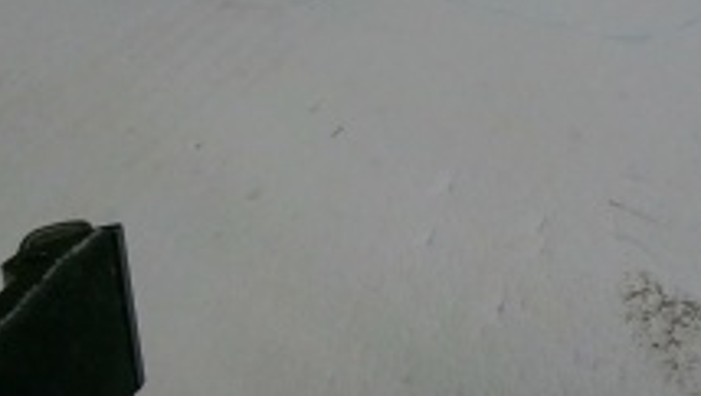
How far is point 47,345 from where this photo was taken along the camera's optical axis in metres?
0.074

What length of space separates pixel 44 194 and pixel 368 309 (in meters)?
0.114

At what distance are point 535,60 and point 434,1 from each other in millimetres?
52

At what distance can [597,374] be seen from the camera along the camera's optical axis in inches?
5.79

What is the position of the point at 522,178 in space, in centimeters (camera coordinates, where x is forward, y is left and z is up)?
(19.0, -4.7, 0.5)

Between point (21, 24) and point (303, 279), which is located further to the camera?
point (21, 24)

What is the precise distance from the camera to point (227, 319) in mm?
177

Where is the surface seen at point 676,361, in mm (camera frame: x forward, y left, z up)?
(145, -69, -35)

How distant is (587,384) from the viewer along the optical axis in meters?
0.146

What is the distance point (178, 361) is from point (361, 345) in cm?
4.4

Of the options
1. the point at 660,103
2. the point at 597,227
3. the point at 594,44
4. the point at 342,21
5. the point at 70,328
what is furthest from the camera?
the point at 342,21

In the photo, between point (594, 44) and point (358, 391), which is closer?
point (358, 391)

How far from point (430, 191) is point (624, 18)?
9.6 cm

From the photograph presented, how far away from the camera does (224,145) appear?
8.78 inches

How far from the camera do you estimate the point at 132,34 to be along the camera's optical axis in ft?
0.916

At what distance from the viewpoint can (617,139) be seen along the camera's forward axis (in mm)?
193

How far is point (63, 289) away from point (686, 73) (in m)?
0.188

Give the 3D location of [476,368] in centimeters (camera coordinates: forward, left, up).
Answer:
(15.4, -2.8, -3.8)

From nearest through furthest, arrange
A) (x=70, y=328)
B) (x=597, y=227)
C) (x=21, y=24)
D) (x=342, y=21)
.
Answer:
(x=70, y=328) → (x=597, y=227) → (x=342, y=21) → (x=21, y=24)

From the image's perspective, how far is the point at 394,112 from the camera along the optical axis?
0.717ft

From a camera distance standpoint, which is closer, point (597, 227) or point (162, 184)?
point (597, 227)

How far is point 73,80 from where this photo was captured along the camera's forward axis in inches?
10.40

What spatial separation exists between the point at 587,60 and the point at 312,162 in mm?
91
